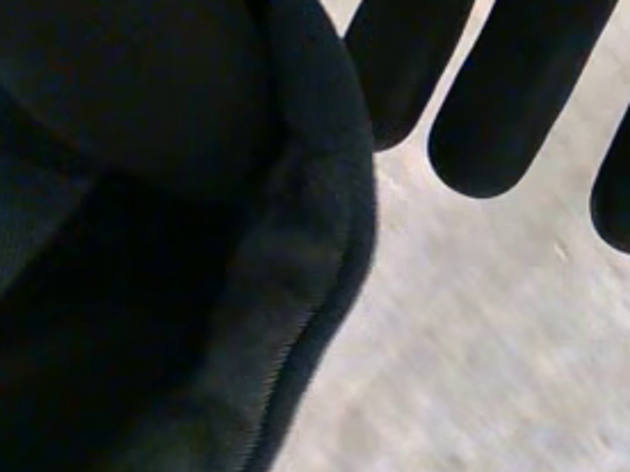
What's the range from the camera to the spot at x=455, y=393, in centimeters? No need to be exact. 65
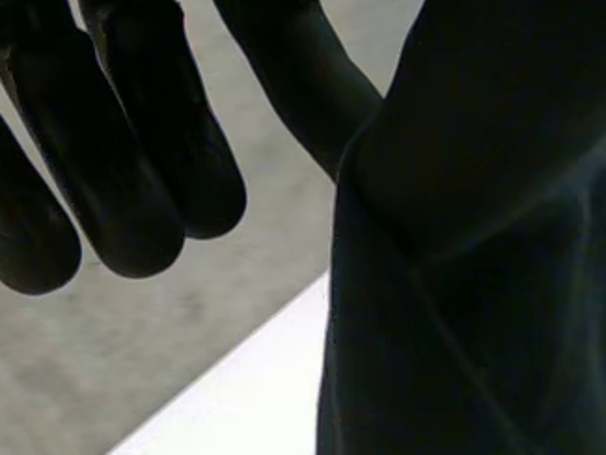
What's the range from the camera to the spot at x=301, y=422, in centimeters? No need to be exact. 61
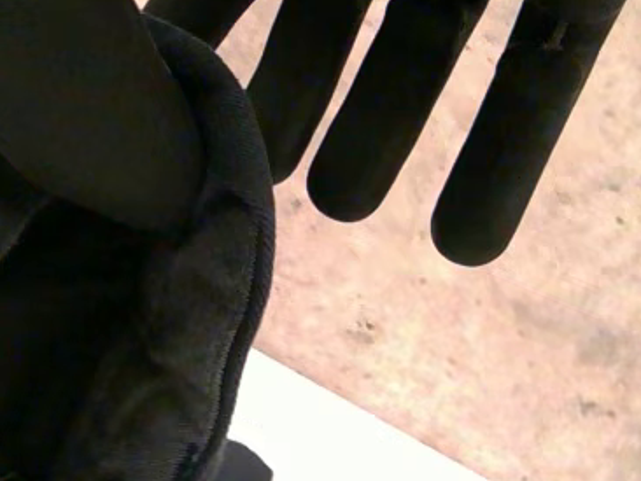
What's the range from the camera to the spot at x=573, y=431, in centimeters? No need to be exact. 63
